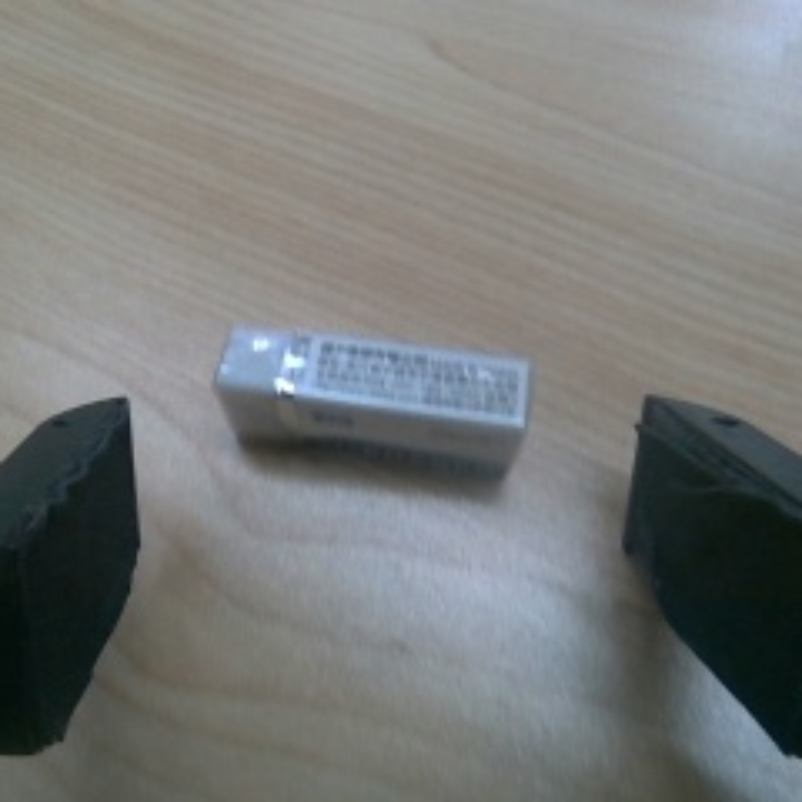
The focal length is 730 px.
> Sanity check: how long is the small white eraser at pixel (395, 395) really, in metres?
0.042
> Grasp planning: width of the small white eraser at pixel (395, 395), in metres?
0.015
